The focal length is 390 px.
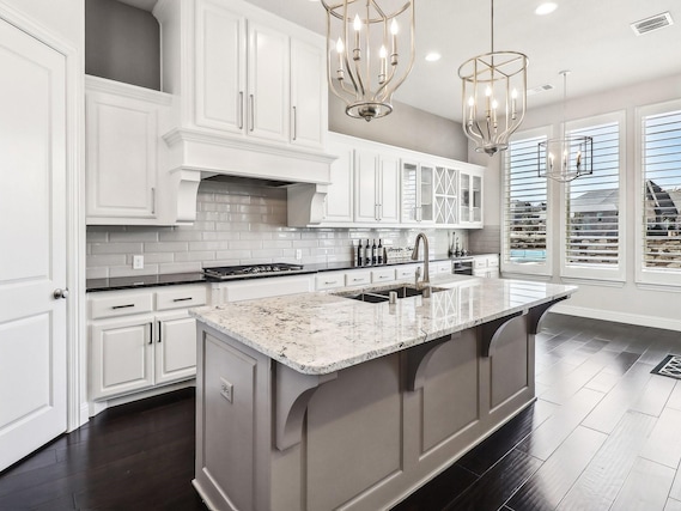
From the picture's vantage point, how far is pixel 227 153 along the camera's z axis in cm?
318

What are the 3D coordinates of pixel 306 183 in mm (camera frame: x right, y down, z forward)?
(-320, -696, 3805)

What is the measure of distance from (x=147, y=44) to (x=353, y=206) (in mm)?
2429

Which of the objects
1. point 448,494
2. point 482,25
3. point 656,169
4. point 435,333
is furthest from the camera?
point 656,169

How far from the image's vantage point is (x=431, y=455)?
6.49ft

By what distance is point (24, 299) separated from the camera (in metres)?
2.27

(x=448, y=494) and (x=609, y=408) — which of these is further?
(x=609, y=408)

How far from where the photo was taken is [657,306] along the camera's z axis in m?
4.86

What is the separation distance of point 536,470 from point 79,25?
151 inches

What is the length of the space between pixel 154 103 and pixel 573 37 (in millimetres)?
3875

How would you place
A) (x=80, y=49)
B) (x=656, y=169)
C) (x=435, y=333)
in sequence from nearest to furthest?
(x=435, y=333) → (x=80, y=49) → (x=656, y=169)

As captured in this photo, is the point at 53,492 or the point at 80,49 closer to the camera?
the point at 53,492

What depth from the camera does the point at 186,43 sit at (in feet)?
9.81

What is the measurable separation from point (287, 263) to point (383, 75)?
9.18 feet

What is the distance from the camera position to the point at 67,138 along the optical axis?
2523mm

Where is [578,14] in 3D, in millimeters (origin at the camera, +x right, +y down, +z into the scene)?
(2079, -2098, 3339)

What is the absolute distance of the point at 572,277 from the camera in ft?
18.3

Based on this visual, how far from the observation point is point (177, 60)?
3.02m

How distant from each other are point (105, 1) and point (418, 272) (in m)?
3.25

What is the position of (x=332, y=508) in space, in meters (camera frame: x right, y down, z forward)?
(-0.03, 1.01, 1.57)

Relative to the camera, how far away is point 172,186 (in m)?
3.12

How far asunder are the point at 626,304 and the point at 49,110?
20.9 feet

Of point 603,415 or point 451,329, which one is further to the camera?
point 603,415
